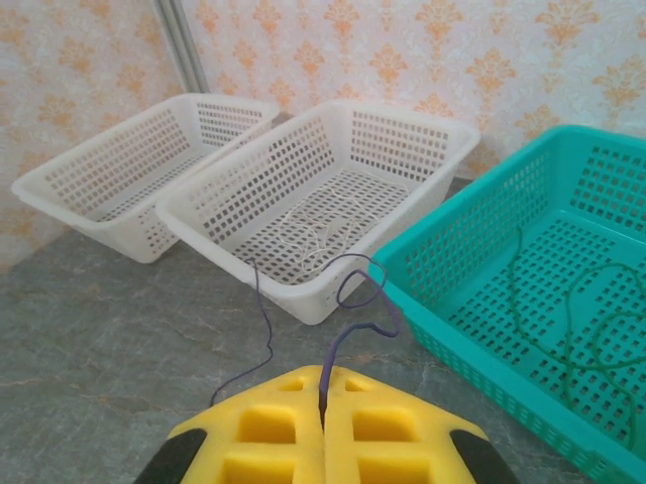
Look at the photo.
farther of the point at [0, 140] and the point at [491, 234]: The point at [0, 140].
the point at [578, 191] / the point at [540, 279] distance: 0.144 metres.
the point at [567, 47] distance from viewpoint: 0.432 metres.
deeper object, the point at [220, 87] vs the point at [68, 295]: The point at [220, 87].
